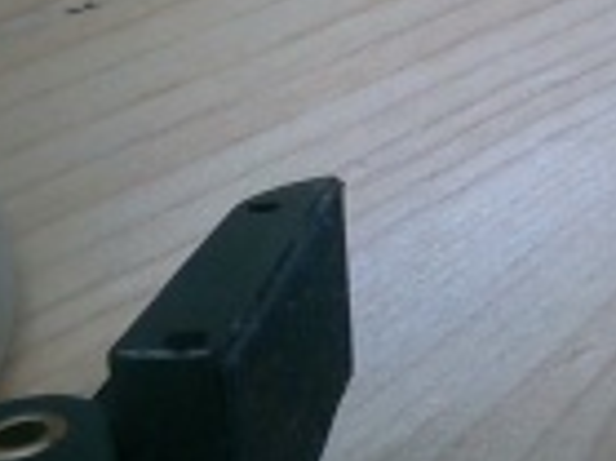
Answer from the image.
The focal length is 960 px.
Operator: From the camera, how far is point (28, 347) in cm? Tell me briefly.
Robot: About 13.5 cm from the camera.
Operator: how far away is point (28, 347) from point (378, 201)
Answer in cm. Tell me briefly.
Robot: About 4.9 cm apart.
Operator: Which lies at a shorter distance from the camera: point (152, 334) or point (578, 254)? Answer in a sentence.
Robot: The nearer one is point (152, 334).
Operator: Between point (378, 28) and point (427, 352), what's closest to the camera? Answer in a sentence.
Robot: It's point (427, 352).
